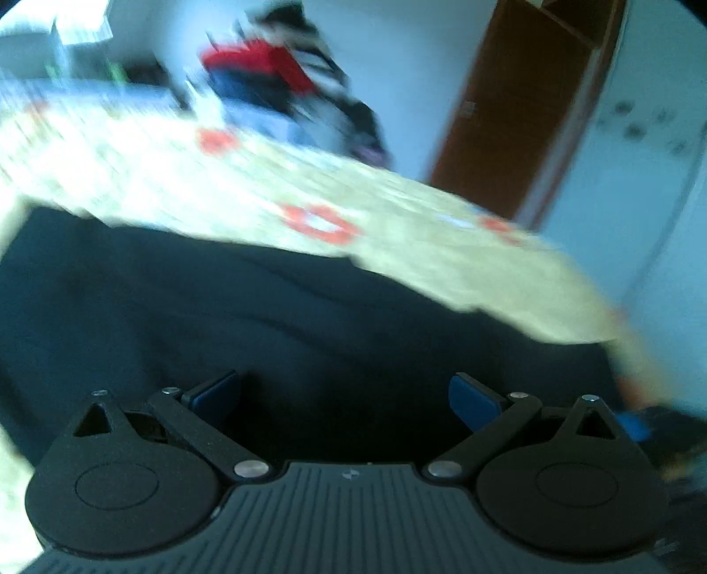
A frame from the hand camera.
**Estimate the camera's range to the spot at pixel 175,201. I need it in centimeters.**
About 29.9 cm.

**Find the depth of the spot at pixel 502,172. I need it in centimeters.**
The depth is 228.7 cm.

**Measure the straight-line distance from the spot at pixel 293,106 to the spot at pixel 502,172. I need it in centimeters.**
It comes to 164.3 cm.

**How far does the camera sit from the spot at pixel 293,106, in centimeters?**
It's about 168.1 cm away.

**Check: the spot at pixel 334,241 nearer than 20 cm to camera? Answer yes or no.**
no

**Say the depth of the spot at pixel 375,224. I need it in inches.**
Roughly 16.2 in from the viewpoint.

